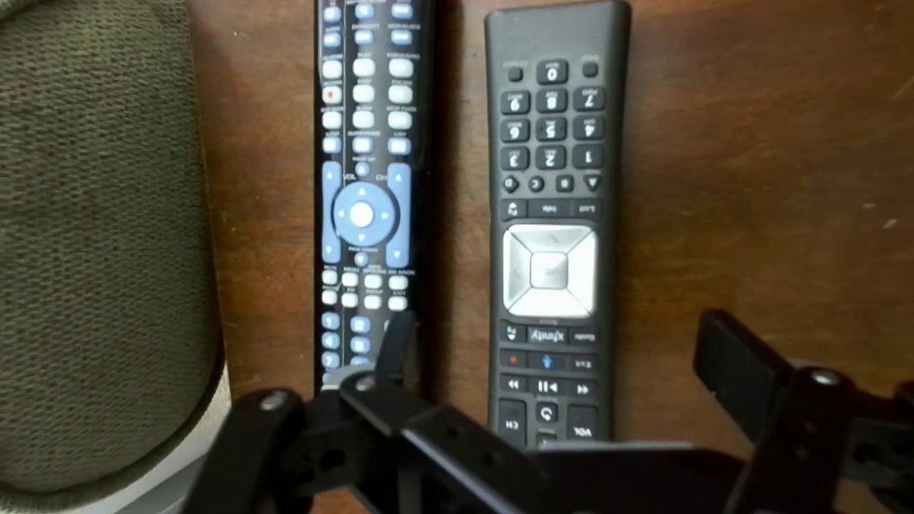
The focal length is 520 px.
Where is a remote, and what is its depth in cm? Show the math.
Pixel: (557, 45)
Opposite edges: (490, 224), (615, 224)
Size in the image = 615 - 490 = 125 px
Physical size ~ 4.6 cm
Distance from the camera = focal length * physical size / size in the image = 520 * 4.6 / 125 = 19.1 cm
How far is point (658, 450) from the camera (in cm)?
9.5
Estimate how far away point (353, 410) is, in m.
0.11
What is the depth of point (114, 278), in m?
0.22
